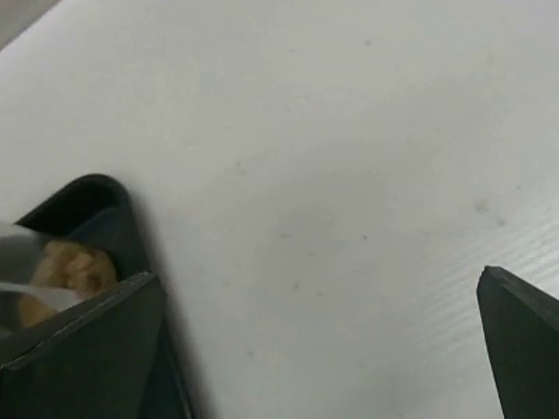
The spot at <507, 142> or the spot at <26, 333>: which one is nearer the camera?
1: the spot at <507, 142> 2: the spot at <26, 333>
2: the spot at <26, 333>
Distance of the spot at <455, 48> from the lens?
1: 64.1 centimeters 2: 19.9 centimeters 3: 43.4 centimeters 4: 29.4 centimeters
4: 29.4 centimeters
Tell me: the spot at <42, 201> or the spot at <470, 183>, which is nearer the camera?
1: the spot at <42, 201> 2: the spot at <470, 183>
2: the spot at <470, 183>
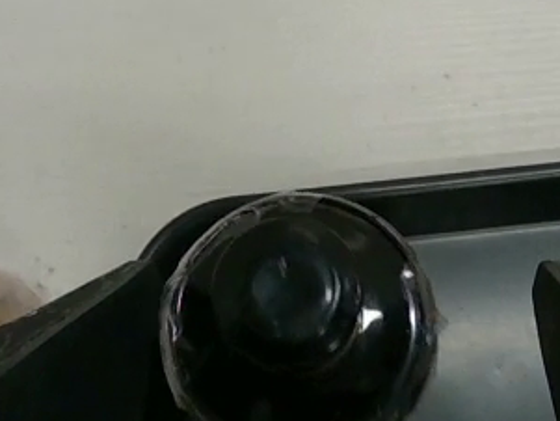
Distance of the spot at <106, 58> from the lens?
1: 56.6 centimeters 2: 106.4 centimeters 3: 199.8 centimeters 4: 30.2 centimeters
4: 30.2 centimeters
Tell me: the spot at <194, 254> or the spot at <142, 256>, which is nearer the camera?
1: the spot at <194, 254> 2: the spot at <142, 256>
1: the spot at <194, 254>
